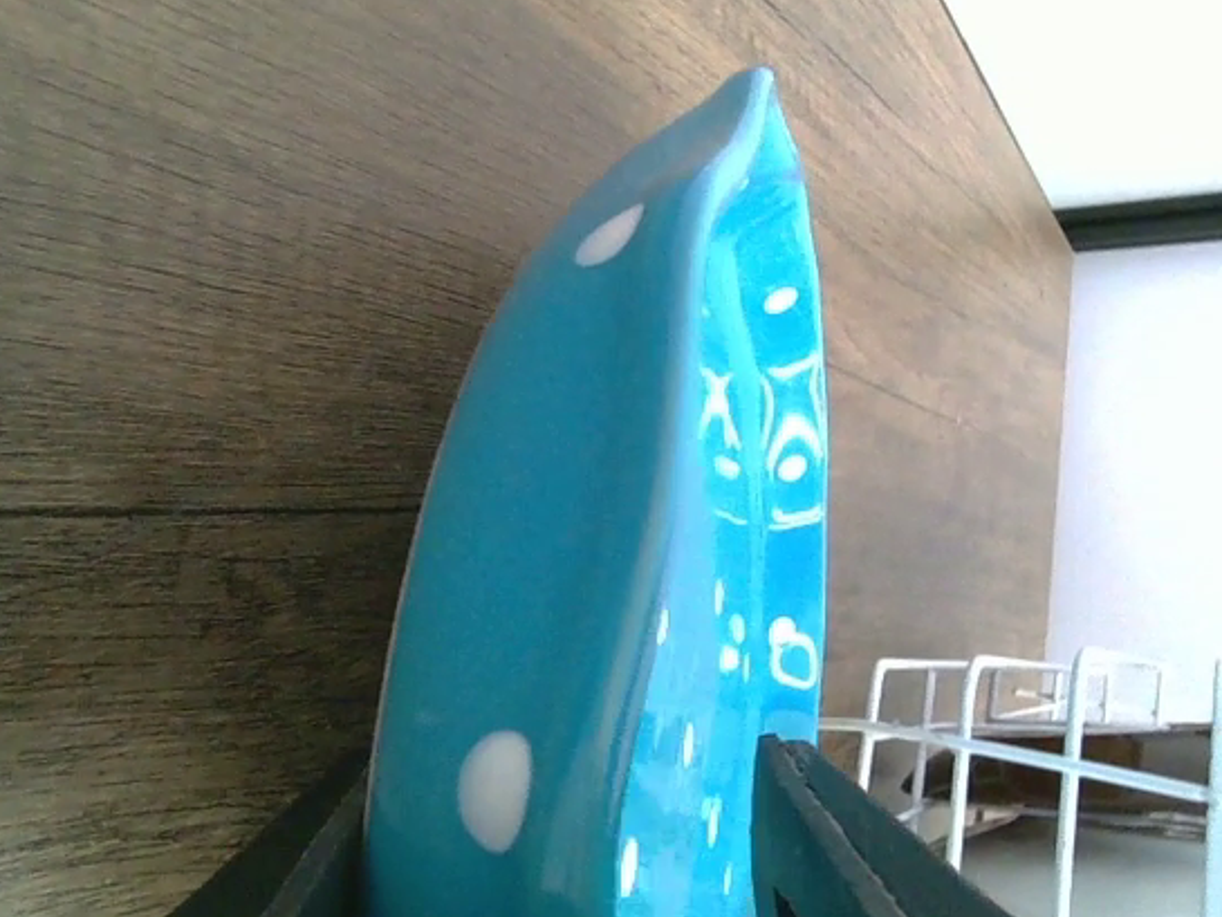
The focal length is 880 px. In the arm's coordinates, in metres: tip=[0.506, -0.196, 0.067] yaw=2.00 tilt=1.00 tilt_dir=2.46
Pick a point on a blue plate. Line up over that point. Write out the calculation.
Blue plate: at (615, 601)
Going straight down, the gripper lands at: (283, 707)
Error right in the picture ≈ -0.018 m (as if seen from straight overhead; perspective puts the point's pixel right of the landing spot)
Error up in the picture ≈ 0.026 m
Picture right, in the arm's axes = (cos(yaw), sin(yaw)) = (cos(2.00), sin(2.00)) = (-0.416, 0.909)
Picture up, in the arm's axes = (-sin(yaw), cos(yaw)) = (-0.909, -0.416)
Move = error right × picture right + error up × picture up = -0.018 × (-0.416, 0.909) + 0.026 × (-0.909, -0.416) = (-0.016, -0.027) m
Goal = tip + move = (0.506, -0.196) + (-0.016, -0.027) = (0.490, -0.223) m
Distance to move = √((-0.016)² + (-0.027)²) = 0.031 m
Lined up before the move (within 0.02 m)? 0.031 ≥ 0.02, so no
